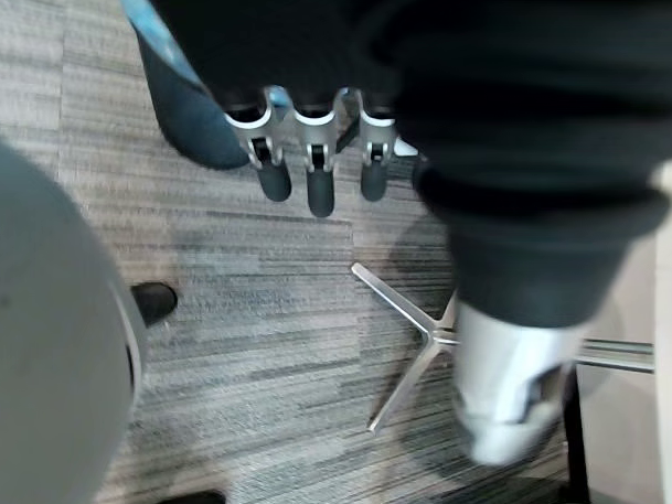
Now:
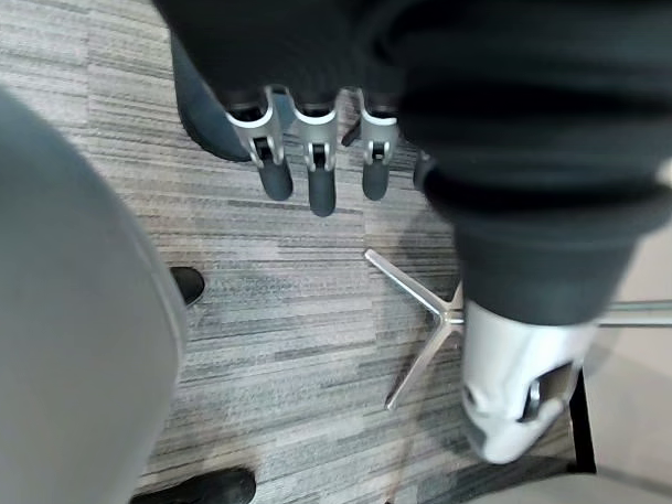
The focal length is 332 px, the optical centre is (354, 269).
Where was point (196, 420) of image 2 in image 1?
[166, 443]
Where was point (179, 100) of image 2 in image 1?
[155, 107]
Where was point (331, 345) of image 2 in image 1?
[312, 364]
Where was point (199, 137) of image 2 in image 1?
[177, 144]
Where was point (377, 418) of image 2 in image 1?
[359, 440]
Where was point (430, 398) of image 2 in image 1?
[416, 419]
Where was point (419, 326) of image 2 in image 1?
[407, 344]
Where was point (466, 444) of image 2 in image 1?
[452, 467]
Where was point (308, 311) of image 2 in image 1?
[288, 328]
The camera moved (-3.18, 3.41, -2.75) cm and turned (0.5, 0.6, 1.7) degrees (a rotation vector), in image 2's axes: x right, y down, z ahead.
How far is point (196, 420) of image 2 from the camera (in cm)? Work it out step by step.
Match in image 1: (166, 443)
Lens distortion: small
Corrected for the turn = (166, 443) rotated by (-0.5, -0.6, -1.7) degrees = (166, 453)
Shift in y = 453 - 420 = 33 px
Pixels from centre = 453 - 269 = 184 px
Depth = (focal length * move down - pixels from centre * move ahead) / shift = (332 * 3.41 - 184 * (-2.75)) / 33 = (1132.12 - (-506)) / 33 = 1638.12 / 33 = 49.6 cm
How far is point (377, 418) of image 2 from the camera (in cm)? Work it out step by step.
Match in image 1: (359, 440)
Lens distortion: small
Corrected for the turn = (359, 440) rotated by (-0.5, -0.6, -1.7) degrees = (361, 443)
Shift in y = 443 - 418 = 25 px
Pixels from centre = 443 - 269 = 174 px
Depth = (focal length * move down - pixels from centre * move ahead) / shift = (332 * 3.41 - 174 * (-2.75)) / 25 = (1132.12 - (-478.5)) / 25 = 1610.62 / 25 = 64.4 cm
